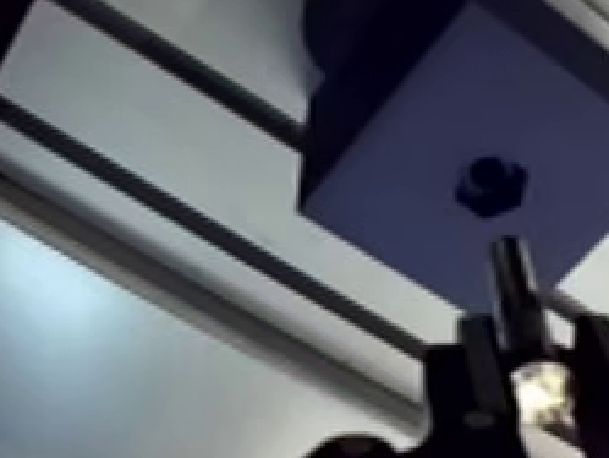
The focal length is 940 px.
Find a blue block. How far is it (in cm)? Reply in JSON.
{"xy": [475, 82], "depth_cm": 23.1}
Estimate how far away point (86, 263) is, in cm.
33.3
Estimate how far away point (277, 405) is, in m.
0.373
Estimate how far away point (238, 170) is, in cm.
32.5
